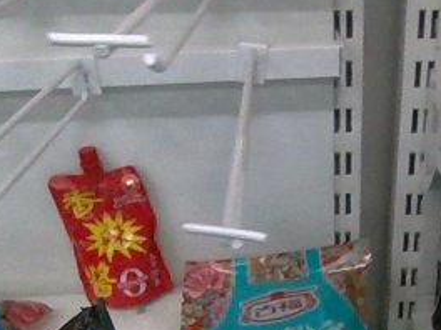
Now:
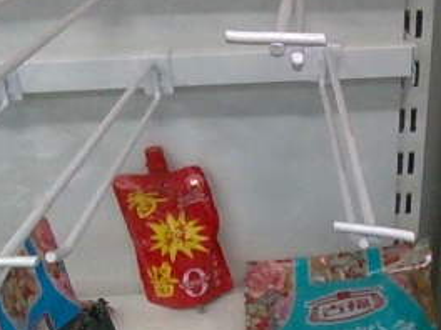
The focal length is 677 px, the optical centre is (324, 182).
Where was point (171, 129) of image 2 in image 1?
[104, 129]
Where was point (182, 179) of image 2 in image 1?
[118, 179]
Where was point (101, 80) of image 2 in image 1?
[28, 81]
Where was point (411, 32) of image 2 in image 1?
[342, 32]
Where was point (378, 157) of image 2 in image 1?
[314, 157]
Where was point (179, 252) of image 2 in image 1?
[116, 252]
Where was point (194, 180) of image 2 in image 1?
[129, 181]
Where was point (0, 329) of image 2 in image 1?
out of view
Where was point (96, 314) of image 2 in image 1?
on the gripper
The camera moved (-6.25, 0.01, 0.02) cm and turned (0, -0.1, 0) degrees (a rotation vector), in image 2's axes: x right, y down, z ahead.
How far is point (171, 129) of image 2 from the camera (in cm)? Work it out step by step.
Same point in image 1: (104, 129)
Lens distortion: small
With the camera's turn undone = (104, 129) rotated by (0, 0.1, 0) degrees = (105, 129)
Shift in x = 105 - 171 = -66 px
Pixels from centre = 105 - 324 = -219 px
Depth = (focal length · move right - pixels from centre · move ahead) / shift = (677 · (-6.25) - (-219) · 0.02) / (-66) = (-4231.25 - (-4.38)) / (-66) = -4226.87 / (-66) = 64.0 cm
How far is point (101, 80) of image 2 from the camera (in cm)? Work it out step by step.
Same point in image 1: (28, 81)
Lens distortion: small
With the camera's turn undone = (28, 81) rotated by (0, 0.1, 0) degrees = (29, 81)
Shift in x = 29 - 101 = -72 px
Pixels from centre = 29 - 324 = -295 px
Depth = (focal length · move right - pixels from centre · move ahead) / shift = (677 · (-6.25) - (-295) · 0.02) / (-72) = (-4231.25 - (-5.9)) / (-72) = -4225.35 / (-72) = 58.7 cm
